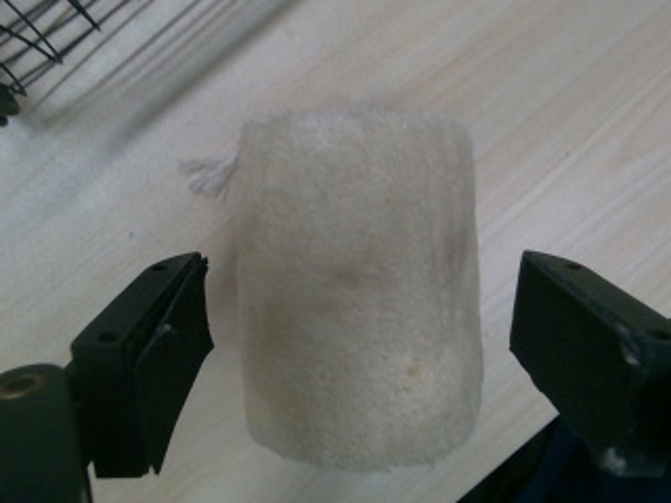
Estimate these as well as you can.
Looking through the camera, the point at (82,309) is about 5.5in away.
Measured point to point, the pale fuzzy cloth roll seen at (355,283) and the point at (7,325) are 4.4in apart.
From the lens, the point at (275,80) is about 5.5in away.
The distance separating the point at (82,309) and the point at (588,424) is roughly 5.4in.
